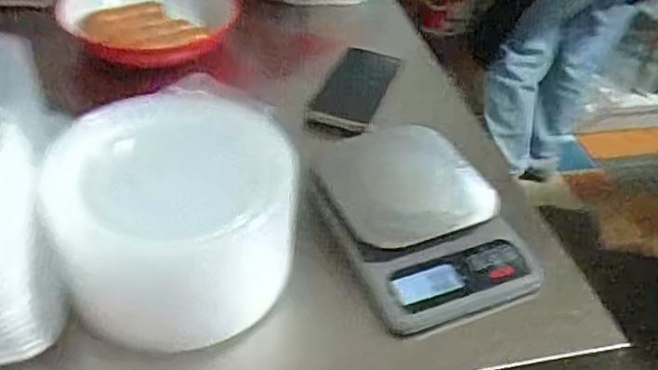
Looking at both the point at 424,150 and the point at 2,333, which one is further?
the point at 424,150

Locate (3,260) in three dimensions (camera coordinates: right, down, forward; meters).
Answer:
(-0.194, 0.045, 0.361)

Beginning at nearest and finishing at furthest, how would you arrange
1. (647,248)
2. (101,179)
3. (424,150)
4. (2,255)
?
(2,255)
(101,179)
(424,150)
(647,248)

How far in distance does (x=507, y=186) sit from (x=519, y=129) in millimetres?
159

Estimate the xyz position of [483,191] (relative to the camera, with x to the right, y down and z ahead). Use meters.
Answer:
(0.130, 0.005, 0.509)

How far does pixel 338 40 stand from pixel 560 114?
3.325 feet

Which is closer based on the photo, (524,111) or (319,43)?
(319,43)

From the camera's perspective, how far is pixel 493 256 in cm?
48.4

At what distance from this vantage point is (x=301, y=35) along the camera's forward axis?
32.25 inches

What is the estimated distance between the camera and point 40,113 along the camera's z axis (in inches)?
20.44

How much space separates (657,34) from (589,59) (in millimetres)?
408

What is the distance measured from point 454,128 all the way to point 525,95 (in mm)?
189

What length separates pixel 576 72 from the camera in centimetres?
152.0

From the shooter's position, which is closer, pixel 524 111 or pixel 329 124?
pixel 329 124

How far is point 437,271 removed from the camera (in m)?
0.469

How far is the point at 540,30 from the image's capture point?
4.383 feet

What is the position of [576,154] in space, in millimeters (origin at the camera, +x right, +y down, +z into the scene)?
(746, -91, 1828)

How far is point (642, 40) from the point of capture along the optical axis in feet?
5.683

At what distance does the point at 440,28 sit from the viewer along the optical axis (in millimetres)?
1319

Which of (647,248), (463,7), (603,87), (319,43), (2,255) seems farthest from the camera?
(603,87)

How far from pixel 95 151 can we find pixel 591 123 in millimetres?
1689

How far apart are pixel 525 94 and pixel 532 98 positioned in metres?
0.035

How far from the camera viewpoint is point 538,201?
5.449ft
